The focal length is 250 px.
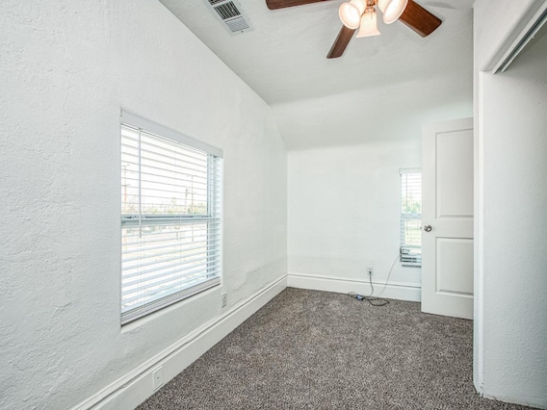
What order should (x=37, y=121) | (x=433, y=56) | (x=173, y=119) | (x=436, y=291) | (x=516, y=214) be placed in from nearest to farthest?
1. (x=37, y=121)
2. (x=516, y=214)
3. (x=173, y=119)
4. (x=433, y=56)
5. (x=436, y=291)

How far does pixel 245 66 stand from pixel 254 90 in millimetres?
457

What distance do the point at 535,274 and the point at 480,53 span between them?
1.31m

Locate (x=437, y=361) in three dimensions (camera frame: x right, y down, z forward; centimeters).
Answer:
(119, 113, 178)

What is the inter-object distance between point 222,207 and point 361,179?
6.45ft

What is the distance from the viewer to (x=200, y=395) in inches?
59.9

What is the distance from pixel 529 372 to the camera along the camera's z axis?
1.34m

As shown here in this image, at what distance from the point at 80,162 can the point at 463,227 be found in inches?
125

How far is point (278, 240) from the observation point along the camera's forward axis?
342cm

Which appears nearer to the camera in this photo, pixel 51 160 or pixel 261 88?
pixel 51 160

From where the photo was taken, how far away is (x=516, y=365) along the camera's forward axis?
4.47ft

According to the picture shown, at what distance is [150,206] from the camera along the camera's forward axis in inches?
65.1

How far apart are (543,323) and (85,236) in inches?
95.3

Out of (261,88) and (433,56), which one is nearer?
(433,56)

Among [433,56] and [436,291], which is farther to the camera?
[436,291]

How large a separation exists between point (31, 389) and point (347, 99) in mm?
3161

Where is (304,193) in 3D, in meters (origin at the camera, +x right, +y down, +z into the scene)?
(0.46, -0.16, 3.64)

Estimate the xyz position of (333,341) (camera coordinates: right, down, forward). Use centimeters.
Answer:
(51, 115, 210)

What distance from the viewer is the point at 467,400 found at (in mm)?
1406

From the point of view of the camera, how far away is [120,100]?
56.1 inches

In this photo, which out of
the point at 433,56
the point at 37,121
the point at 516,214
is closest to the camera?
the point at 37,121

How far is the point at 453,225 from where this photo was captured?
2.56 metres

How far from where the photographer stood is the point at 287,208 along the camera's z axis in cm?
372
